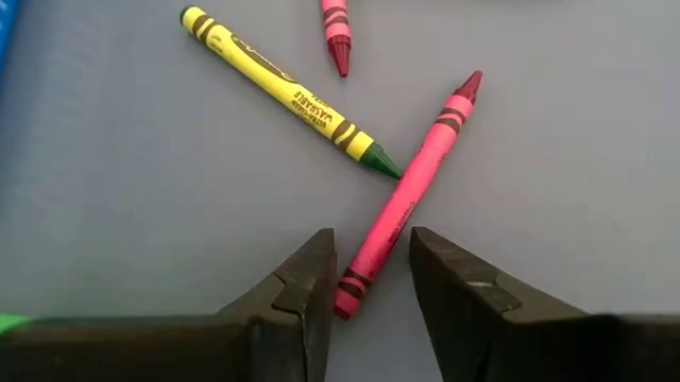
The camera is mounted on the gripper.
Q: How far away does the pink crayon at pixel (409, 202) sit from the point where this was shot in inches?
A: about 4.2 inches
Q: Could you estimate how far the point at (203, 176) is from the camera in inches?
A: about 4.4 inches
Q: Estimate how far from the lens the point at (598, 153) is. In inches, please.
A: about 4.5 inches
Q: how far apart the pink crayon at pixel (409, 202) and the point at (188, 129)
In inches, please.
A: about 3.0 inches
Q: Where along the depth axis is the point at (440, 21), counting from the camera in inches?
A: about 4.8 inches
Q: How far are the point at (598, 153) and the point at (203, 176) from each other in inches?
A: about 5.2 inches
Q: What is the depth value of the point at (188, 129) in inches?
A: about 4.5 inches
